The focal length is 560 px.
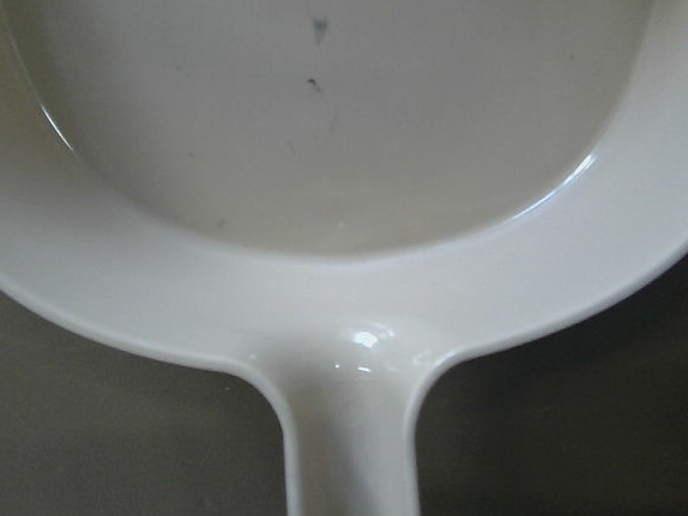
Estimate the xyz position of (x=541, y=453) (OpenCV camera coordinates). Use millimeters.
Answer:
(68, 68, 194)

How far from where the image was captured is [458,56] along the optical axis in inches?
6.77

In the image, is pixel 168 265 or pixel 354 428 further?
pixel 168 265

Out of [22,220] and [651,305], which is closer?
[22,220]

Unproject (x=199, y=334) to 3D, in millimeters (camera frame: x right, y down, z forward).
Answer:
(-39, 20, 149)

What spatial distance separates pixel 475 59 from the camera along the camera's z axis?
0.564 ft

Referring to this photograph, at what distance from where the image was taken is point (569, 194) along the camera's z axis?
17.6cm

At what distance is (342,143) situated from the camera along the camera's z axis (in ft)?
0.575

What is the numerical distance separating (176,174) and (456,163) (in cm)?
8.8

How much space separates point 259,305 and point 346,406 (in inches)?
1.59

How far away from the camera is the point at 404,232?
18.0cm

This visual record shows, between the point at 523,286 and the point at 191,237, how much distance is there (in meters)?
0.103

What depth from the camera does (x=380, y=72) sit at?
0.565 feet

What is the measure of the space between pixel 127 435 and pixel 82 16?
0.445 ft

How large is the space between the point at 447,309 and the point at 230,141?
0.277ft

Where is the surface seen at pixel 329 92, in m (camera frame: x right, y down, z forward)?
(-0.005, -0.051, 0.173)

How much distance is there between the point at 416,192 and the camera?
17.8 cm

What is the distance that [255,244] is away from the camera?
0.589ft

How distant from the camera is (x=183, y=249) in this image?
0.175 m

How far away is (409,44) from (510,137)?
4.3 centimetres

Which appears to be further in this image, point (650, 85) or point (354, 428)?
point (650, 85)
